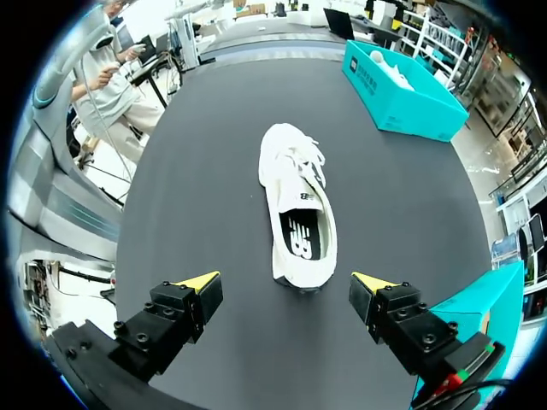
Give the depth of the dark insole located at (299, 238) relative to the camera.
about 25.0 centimeters
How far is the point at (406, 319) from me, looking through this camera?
about 5.2 centimeters
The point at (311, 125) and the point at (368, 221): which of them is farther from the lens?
the point at (311, 125)
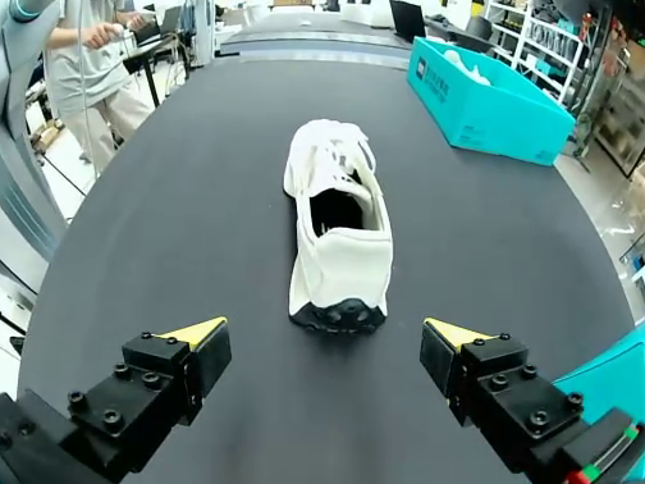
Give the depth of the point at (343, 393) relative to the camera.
about 20.7 centimeters
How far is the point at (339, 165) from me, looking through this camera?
about 24.1 centimeters
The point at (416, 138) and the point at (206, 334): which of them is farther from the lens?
the point at (416, 138)
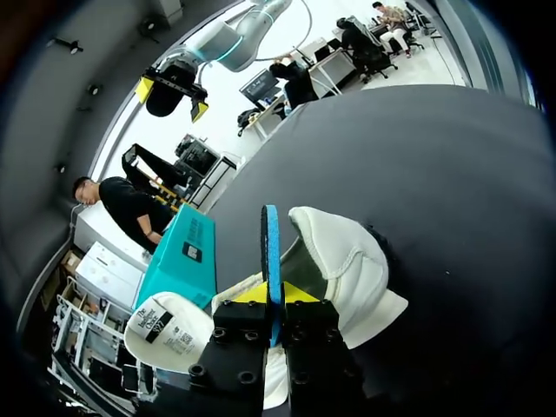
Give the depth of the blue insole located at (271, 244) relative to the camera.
about 11.3 centimeters
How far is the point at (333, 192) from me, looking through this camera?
about 28.0 centimeters
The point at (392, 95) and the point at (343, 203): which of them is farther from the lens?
the point at (392, 95)
